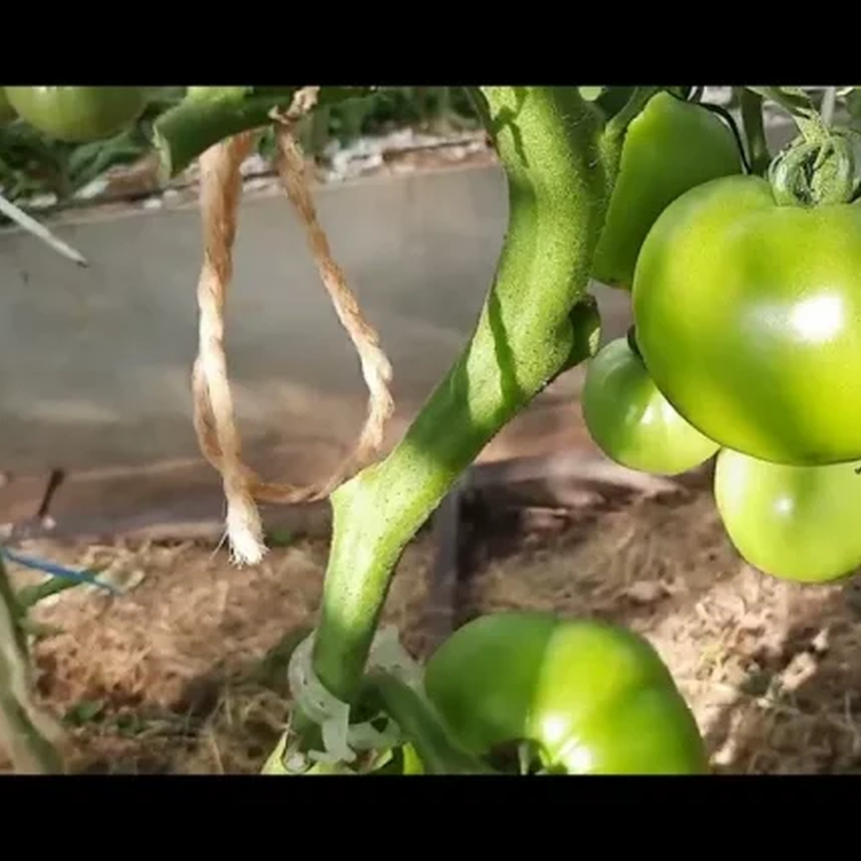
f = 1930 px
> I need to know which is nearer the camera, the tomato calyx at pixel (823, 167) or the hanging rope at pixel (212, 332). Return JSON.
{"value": "hanging rope"}
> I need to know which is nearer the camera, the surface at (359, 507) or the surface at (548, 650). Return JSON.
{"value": "surface at (359, 507)"}
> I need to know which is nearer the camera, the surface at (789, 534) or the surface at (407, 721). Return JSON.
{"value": "surface at (407, 721)"}
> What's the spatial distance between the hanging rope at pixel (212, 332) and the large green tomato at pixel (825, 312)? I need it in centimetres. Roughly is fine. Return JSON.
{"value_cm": 14}
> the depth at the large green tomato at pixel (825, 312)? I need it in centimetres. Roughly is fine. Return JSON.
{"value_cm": 44}
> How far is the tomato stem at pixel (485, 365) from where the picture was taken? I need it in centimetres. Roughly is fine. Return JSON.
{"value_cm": 43}
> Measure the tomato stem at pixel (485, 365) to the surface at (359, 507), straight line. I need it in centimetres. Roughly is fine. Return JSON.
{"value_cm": 5}
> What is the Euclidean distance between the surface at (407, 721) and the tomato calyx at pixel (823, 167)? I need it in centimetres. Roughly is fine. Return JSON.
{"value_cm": 17}
